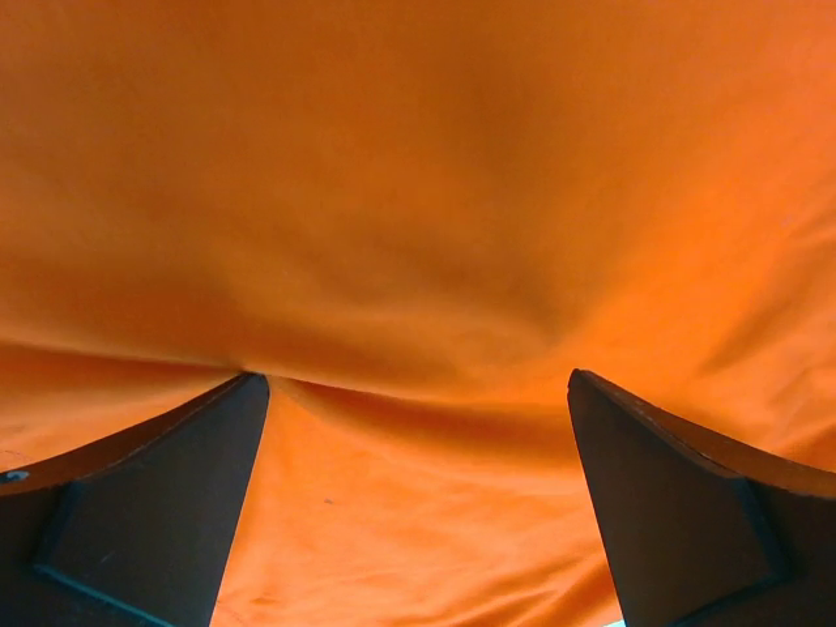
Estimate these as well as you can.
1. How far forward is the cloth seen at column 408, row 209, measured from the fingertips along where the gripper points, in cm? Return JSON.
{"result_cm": 1.6}
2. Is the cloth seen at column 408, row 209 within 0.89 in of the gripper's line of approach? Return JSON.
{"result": false}
